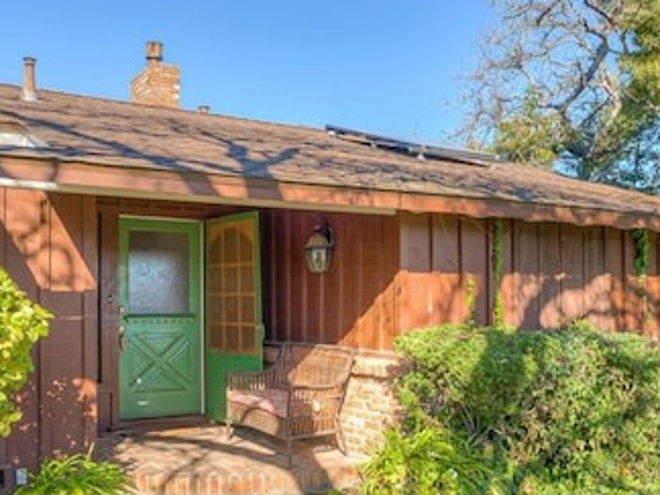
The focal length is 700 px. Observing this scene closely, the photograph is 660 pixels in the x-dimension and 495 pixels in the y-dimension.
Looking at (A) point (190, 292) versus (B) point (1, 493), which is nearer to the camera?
(B) point (1, 493)

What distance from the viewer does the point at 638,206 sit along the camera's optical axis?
27.6 feet

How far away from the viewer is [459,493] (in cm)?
462

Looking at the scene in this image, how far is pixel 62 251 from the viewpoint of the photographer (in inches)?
221

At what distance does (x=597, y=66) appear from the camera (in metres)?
17.5

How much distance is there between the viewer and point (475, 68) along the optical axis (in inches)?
763

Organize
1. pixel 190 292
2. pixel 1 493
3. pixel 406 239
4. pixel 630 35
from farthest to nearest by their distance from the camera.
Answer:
pixel 630 35 → pixel 190 292 → pixel 406 239 → pixel 1 493

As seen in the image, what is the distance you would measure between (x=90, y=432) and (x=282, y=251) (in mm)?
3001

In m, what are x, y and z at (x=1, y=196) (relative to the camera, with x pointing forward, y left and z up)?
(5.40, 2.51, 0.39)

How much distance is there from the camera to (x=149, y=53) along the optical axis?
1050cm

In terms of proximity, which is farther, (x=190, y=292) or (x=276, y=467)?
(x=190, y=292)

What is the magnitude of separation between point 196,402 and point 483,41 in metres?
14.4

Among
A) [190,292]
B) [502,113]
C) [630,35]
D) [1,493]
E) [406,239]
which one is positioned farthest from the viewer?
[502,113]

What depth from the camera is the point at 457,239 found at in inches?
272

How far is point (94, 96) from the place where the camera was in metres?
9.29

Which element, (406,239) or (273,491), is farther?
(406,239)

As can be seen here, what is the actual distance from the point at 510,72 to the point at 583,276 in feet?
39.9

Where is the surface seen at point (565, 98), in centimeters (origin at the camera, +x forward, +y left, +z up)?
(1830, -618, 390)

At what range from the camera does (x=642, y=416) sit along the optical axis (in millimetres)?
6102

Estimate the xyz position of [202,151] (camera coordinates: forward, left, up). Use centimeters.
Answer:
(610, 110, 83)

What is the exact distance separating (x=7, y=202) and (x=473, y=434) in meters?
4.12

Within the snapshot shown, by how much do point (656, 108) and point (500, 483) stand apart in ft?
40.9

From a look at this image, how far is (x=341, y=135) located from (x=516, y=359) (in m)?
5.11
